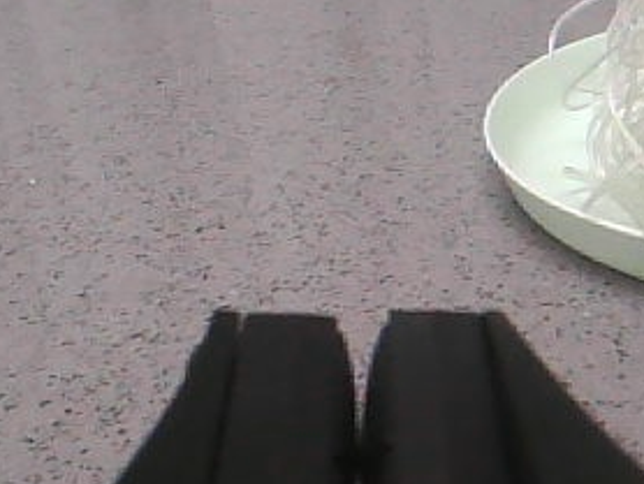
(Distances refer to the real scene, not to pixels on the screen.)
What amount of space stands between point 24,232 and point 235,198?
0.225 feet

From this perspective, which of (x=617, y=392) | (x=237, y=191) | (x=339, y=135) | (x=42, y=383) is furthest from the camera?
(x=339, y=135)

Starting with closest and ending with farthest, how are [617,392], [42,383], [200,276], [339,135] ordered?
[617,392]
[42,383]
[200,276]
[339,135]

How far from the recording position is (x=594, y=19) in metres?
0.485

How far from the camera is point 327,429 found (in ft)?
0.314

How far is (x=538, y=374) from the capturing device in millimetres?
102

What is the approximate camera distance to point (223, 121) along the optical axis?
440 mm

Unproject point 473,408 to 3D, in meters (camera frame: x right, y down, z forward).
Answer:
(0.013, 0.014, 0.100)

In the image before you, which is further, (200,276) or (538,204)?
(200,276)

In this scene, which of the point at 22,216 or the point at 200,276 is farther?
the point at 22,216

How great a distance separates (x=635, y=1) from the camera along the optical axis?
1.015ft

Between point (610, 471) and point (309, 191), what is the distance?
0.953 feet

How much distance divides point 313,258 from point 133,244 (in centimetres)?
6.2

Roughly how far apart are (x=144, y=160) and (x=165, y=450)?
0.331m

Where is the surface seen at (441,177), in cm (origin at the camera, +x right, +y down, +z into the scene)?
(3.9, -2.1, 36.8)

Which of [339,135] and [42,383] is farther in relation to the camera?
[339,135]

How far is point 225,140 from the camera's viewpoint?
0.420m

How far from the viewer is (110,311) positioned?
12.66 inches

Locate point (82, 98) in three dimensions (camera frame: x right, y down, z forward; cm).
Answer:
(-10.2, -6.1, 48.4)

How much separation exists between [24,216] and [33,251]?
28 millimetres

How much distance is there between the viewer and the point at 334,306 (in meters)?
0.307

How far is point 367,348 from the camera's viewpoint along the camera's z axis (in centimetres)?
28.6

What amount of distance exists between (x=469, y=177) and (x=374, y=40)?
6.07 inches
